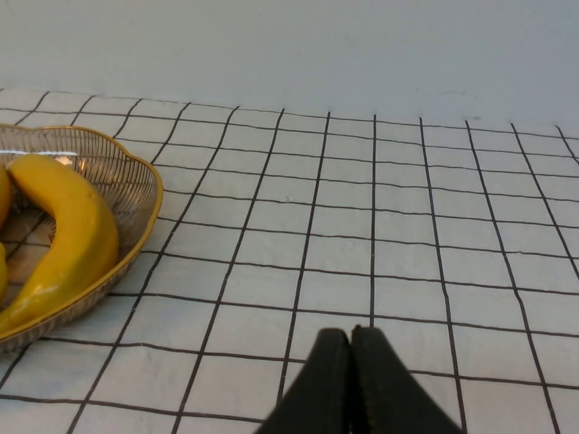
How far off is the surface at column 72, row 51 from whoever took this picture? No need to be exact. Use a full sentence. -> In this image, the depth of the surface at column 72, row 51 is roughly 0.63 metres.
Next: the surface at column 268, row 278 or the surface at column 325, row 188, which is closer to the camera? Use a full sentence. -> Comparing how far the surface at column 268, row 278 and the surface at column 325, row 188 are from the camera, the nearer is the surface at column 268, row 278.
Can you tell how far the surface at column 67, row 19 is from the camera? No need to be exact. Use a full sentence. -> In this image, the depth of the surface at column 67, row 19 is roughly 0.60 metres.
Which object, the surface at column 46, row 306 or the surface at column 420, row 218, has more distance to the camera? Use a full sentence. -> Between the surface at column 46, row 306 and the surface at column 420, row 218, the one lying at greater depth is the surface at column 420, row 218.
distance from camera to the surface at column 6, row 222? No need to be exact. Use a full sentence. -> The surface at column 6, row 222 is at a depth of 0.44 metres.
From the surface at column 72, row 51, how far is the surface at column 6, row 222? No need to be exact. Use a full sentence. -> The distance from the surface at column 72, row 51 to the surface at column 6, row 222 is 0.26 metres.
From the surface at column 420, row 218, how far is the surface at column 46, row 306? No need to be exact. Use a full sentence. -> The surface at column 420, row 218 and the surface at column 46, row 306 are 0.29 metres apart.
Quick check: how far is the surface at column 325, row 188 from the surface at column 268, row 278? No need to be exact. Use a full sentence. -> The real-world distance between the surface at column 325, row 188 and the surface at column 268, row 278 is approximately 0.13 metres.
